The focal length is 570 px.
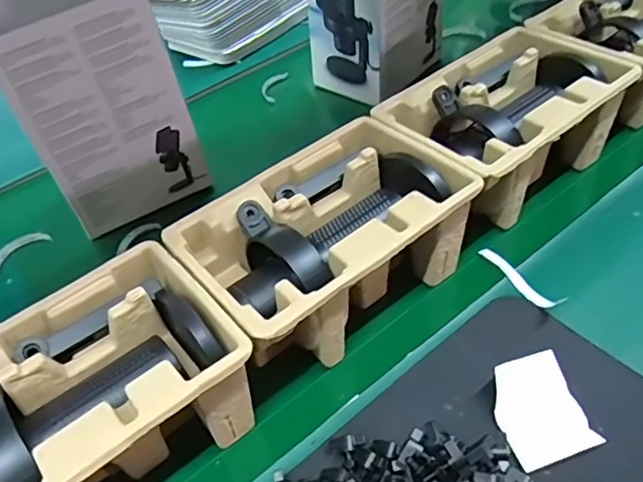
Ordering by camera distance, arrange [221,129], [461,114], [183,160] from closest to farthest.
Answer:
[461,114], [183,160], [221,129]

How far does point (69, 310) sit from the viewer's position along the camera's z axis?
1.390ft

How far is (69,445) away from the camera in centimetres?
33.4

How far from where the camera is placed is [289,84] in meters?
0.807

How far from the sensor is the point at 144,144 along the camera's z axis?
59.2 centimetres

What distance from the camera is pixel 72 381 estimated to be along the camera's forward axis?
16.14 inches

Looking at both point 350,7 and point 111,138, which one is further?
point 350,7

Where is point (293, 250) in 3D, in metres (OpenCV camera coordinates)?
(-0.022, 0.008, 0.439)

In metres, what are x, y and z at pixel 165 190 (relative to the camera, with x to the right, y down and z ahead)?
(-0.174, -0.057, 0.636)

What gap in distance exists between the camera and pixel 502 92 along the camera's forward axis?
0.608 metres

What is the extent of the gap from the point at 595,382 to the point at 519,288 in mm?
111

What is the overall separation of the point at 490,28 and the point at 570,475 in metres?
0.899

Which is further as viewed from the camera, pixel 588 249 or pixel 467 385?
pixel 588 249

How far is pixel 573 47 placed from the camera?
0.589 meters

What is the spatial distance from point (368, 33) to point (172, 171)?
28.4 cm

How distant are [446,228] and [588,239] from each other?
0.169 metres

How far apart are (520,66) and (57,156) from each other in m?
0.470

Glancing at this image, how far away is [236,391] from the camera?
1.321ft

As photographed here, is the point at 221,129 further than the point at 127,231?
Yes

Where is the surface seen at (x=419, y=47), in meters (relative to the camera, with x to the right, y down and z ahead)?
(0.130, -0.257, 0.768)

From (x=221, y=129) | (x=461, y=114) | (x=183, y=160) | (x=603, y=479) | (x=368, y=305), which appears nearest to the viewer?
(x=603, y=479)

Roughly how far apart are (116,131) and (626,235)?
0.500 metres

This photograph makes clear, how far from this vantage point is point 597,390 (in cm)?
41.9
